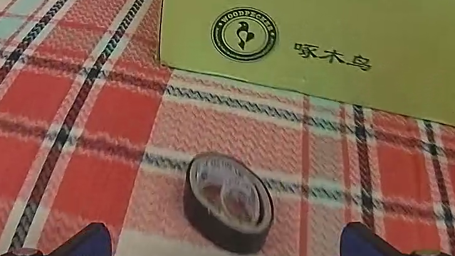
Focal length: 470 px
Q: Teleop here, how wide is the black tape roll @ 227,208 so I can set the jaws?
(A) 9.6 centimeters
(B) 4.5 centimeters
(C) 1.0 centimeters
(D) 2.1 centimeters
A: B
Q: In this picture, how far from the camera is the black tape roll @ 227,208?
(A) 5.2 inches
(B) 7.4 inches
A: B
